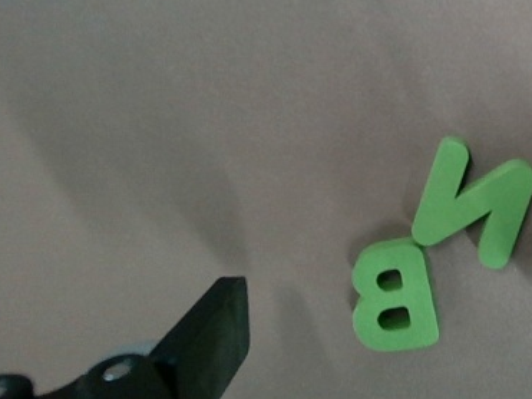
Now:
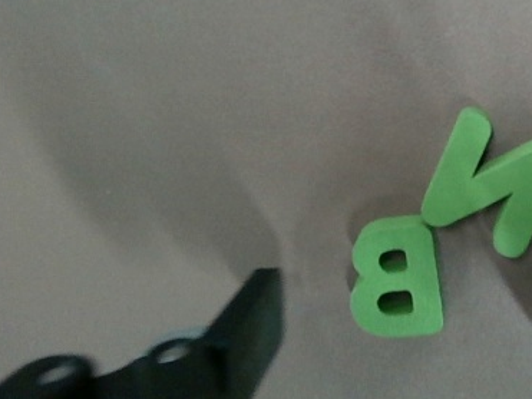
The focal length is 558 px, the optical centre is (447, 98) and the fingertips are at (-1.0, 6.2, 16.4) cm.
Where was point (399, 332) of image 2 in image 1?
[399, 346]
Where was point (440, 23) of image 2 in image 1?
[418, 64]
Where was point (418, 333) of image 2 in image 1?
[416, 346]
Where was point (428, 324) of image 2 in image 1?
[425, 337]
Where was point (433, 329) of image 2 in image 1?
[430, 341]
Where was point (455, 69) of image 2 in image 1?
[433, 103]
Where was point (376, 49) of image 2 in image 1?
[362, 91]
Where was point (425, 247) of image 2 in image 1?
[417, 266]
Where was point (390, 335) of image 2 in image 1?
[391, 349]
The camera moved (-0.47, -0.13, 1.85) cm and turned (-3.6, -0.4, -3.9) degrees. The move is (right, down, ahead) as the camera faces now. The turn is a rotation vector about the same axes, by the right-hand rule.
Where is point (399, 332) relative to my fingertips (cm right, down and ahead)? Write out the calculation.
In image 1: (399, 346)
Lens distortion: small
With the camera's turn undone = (399, 346) rotated by (3.6, 0.4, 3.9) degrees = (389, 301)
Disparity in y = 301 − 332 = -31 px
Pixels from centre = 301 − 98 = 203 px
Depth = (focal length × move down − pixels from centre × move ahead) / disparity = (558 × (-0.13) − 203 × 1.85) / (-31) = (-72.54 − 375.55) / (-31) = -448.09 / (-31) = 14.5 cm
Right of the camera = (x − centre x) × depth / focal length = (399 − 447) × 14.5 / 558 = -1.2 cm
Down from the camera = (y − centre y) × depth / focal length = (332 − 98) × 14.5 / 558 = 6.1 cm
From the fingertips = (right, down, depth) − fingertips = (-1.2, 6.1, 14.5) − (-1.0, 6.2, 16.4) = (-0.2, -0.1, -1.9) cm
Between the fingers? yes
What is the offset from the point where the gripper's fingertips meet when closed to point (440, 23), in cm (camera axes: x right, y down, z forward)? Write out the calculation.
In image 1: (418, 64)
Lens distortion: small
With the camera's turn undone = (418, 64) rotated by (3.6, 0.4, 3.9) degrees = (425, 27)
Disparity in x = 425 − 440 = -15 px
Pixels from centre = 425 − 447 = -22 px
Depth = (focal length × move right − pixels from centre × move ahead) / disparity = (558 × (-0.47) − (-22) × 1.85) / (-15) = (-262.26 − (-40.7)) / (-15) = -221.56 / (-15) = 14.8 cm
Right of the camera = (x − centre x) × depth / focal length = (440 − 447) × 14.8 / 558 = -0.2 cm
Down from the camera = (y − centre y) × depth / focal length = (23 − 98) × 14.8 / 558 = -2.0 cm
From the fingertips = (right, down, depth) − fingertips = (-0.2, -2.0, 14.8) − (-1.0, 6.2, 16.4) = (0.8, -8.2, -1.6) cm
Between the fingers? no
